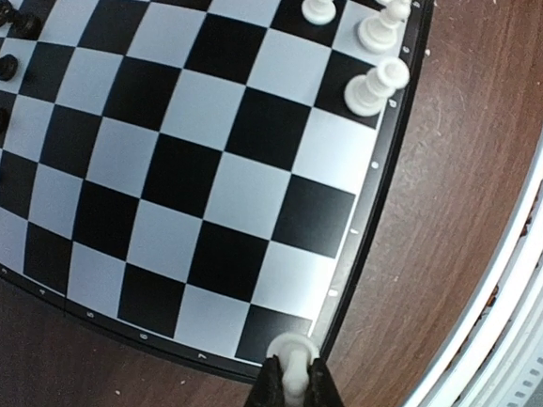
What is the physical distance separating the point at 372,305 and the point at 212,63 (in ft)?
0.487

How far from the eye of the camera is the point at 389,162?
0.462 ft

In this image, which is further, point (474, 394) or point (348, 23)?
point (474, 394)

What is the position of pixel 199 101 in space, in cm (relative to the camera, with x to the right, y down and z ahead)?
(-3.3, -4.6, 13.6)

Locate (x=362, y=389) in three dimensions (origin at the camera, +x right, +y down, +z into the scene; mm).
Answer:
(54, 114, 165)

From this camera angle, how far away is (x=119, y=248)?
13.9 cm

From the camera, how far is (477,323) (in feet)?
0.550

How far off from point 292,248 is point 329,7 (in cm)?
11.5

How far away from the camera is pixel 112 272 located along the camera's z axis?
0.140 meters

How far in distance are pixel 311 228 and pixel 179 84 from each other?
0.090m

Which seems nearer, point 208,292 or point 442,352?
point 208,292

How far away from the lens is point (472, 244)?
0.161 meters

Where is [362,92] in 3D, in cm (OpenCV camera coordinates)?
(3.9, -4.8, 12.7)

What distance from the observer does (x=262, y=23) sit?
13.4cm

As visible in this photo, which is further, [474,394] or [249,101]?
[474,394]

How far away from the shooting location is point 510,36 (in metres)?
0.153

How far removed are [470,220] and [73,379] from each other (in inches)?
10.63

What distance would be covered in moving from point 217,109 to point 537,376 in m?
0.305

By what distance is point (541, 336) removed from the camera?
164 millimetres

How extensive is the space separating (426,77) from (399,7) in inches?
2.47

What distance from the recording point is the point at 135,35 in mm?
132
